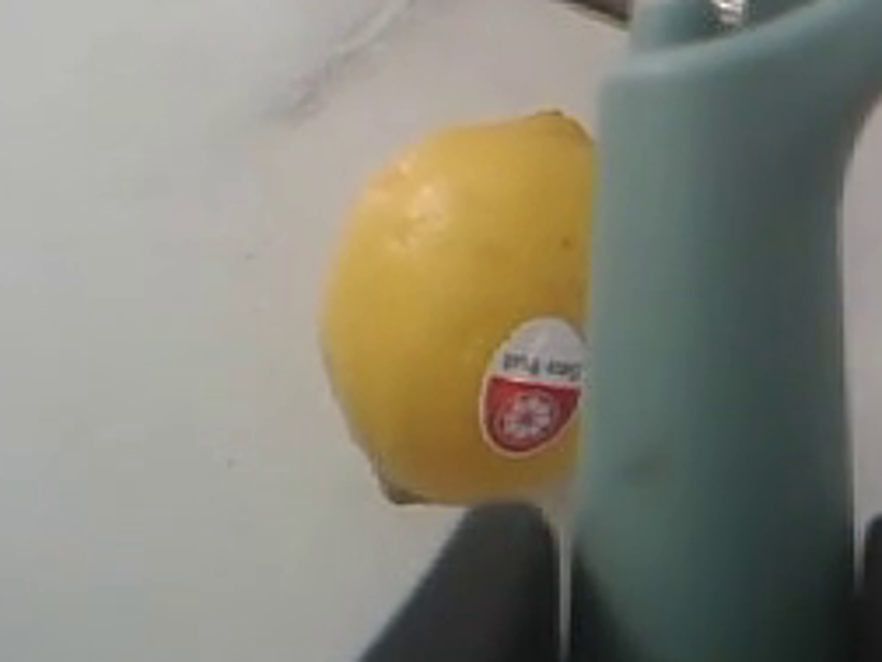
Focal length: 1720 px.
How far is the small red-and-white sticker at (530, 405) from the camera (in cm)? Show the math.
True size ≈ 2.3 cm
Edge pixels: (526, 454), (538, 318)
Size in pixels = √((538 − 526)² + (454 − 318)²) = 137 px
Distance = focal length × true size ÷ size in pixels = 1720 × 2.3 ÷ 137 = 28.9 cm
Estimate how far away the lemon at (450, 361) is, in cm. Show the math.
True size ≈ 6.2 cm
Edge pixels: (443, 503), (462, 128)
Size in pixels = √((462 − 443)² + (503 − 128)²) = 375 px
Distance = focal length × true size ÷ size in pixels = 1720 × 6.2 ÷ 375 = 28.4 cm
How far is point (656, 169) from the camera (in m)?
0.115
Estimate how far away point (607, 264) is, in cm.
11.7
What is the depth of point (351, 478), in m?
0.317
